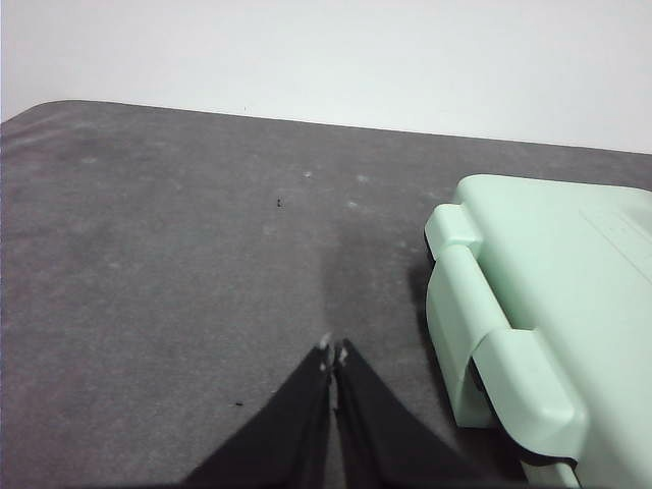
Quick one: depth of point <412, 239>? about 42.7 centimetres
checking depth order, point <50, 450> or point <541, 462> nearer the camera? point <541, 462>
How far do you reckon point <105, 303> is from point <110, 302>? about 0.3 centimetres
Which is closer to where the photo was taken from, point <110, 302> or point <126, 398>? point <126, 398>
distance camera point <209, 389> about 25.9 centimetres
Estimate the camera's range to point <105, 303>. about 30.8 centimetres
